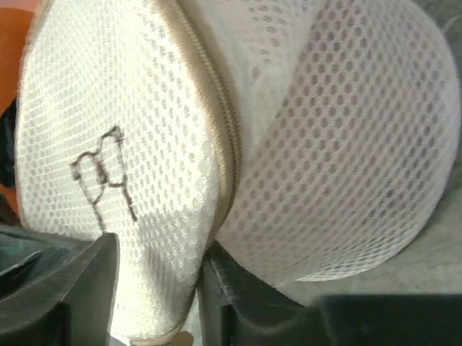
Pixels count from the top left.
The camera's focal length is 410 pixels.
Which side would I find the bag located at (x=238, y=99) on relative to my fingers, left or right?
right

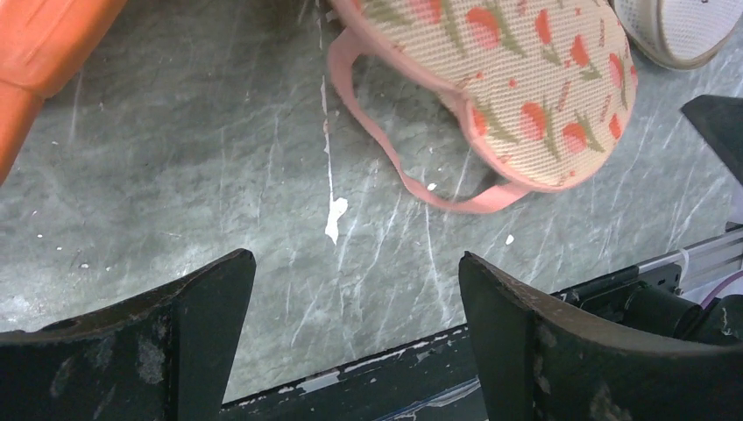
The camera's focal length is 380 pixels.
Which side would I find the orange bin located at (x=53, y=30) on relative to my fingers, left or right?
left

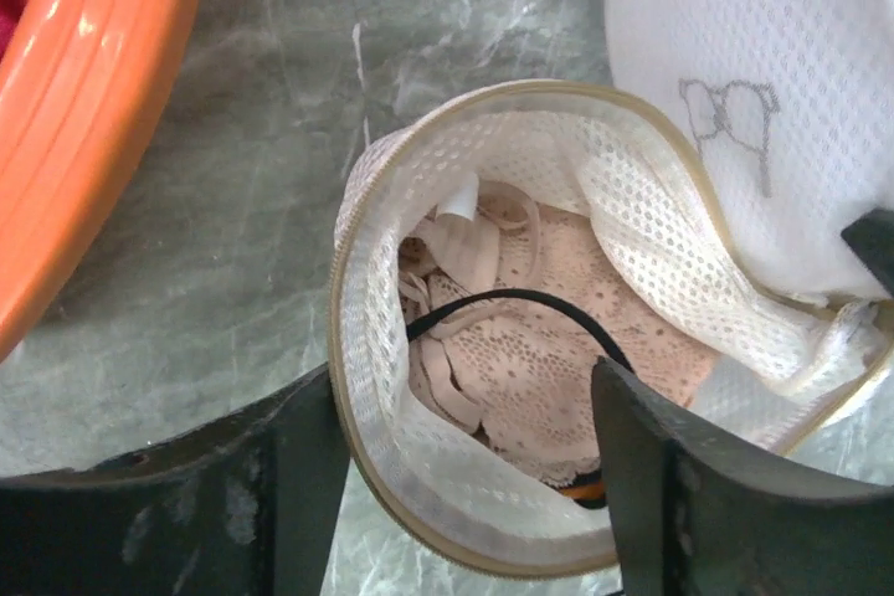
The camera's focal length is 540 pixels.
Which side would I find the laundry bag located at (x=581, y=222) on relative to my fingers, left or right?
right

